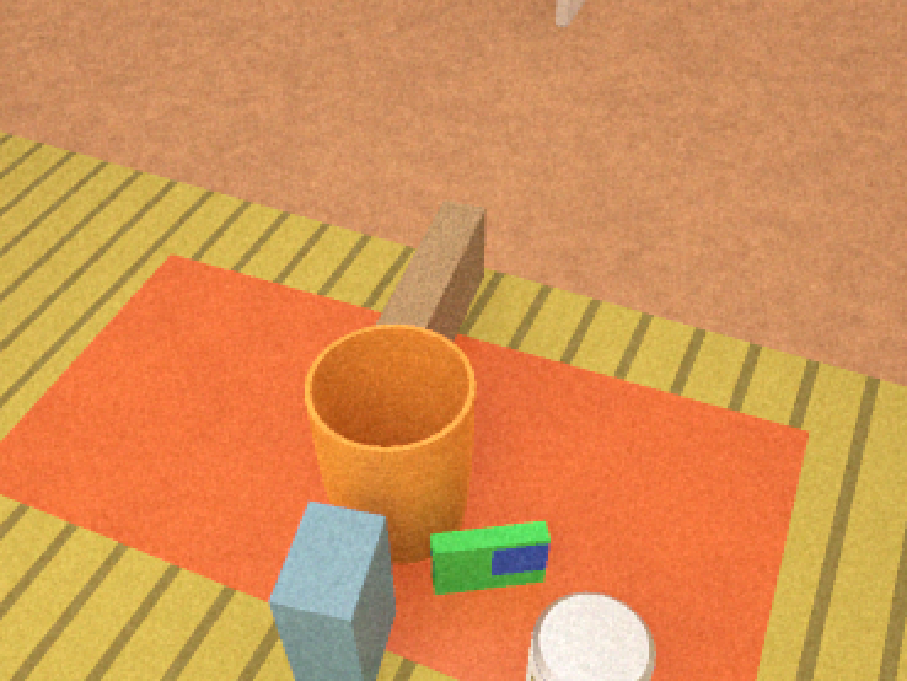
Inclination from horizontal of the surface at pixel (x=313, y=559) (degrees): 0
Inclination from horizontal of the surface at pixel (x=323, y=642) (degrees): 90
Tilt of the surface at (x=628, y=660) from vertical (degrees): 90
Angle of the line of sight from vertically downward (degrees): 45
